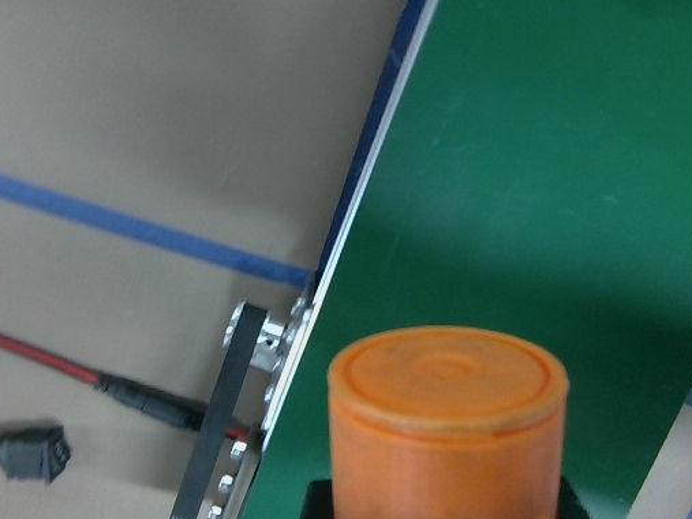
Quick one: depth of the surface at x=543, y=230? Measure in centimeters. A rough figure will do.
22 cm, roughly.

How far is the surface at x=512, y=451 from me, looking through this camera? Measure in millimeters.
Close to 113 mm.

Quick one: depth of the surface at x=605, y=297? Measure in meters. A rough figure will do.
It's roughly 0.23 m from the lens.

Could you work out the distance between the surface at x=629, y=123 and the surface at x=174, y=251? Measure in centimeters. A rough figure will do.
Somewhere around 20 cm.

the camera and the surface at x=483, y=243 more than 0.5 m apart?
No

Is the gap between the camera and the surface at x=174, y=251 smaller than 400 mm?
Yes

